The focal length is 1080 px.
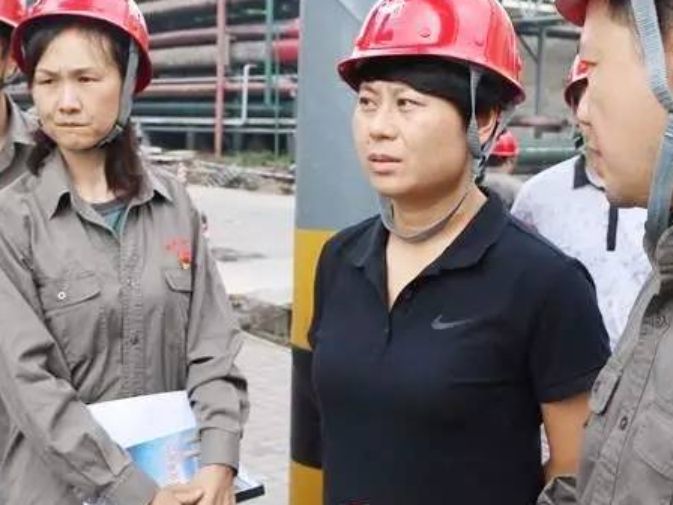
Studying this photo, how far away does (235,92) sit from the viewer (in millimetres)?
23796

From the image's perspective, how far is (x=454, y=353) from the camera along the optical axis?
1999mm

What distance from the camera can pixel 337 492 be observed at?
2182mm

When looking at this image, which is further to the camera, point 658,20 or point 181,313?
point 181,313

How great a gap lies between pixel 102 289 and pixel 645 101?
4.67ft

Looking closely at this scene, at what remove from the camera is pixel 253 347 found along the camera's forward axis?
27.3 feet

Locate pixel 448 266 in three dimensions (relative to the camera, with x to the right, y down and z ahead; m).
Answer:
(0.22, 0.03, 2.08)

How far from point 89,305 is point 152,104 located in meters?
25.1

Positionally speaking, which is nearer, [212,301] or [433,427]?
[433,427]

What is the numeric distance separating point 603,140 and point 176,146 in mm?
26953

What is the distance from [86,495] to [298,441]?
0.91 meters

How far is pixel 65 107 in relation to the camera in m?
2.45

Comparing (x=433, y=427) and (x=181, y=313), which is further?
(x=181, y=313)

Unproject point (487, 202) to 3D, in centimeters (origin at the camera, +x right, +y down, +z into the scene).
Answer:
(31, -11, 224)

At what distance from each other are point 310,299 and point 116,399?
78 centimetres

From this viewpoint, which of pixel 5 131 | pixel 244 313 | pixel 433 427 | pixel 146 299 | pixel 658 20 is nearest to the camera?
pixel 658 20

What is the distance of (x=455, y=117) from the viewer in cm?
221

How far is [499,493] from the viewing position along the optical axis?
6.76 ft

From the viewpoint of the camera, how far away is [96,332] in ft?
7.79

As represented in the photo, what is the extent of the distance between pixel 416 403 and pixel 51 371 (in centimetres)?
84

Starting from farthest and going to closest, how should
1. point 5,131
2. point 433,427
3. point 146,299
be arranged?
point 5,131 → point 146,299 → point 433,427

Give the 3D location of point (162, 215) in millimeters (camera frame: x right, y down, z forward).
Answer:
(-412, -88, 2562)

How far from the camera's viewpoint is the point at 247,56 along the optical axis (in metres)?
22.7
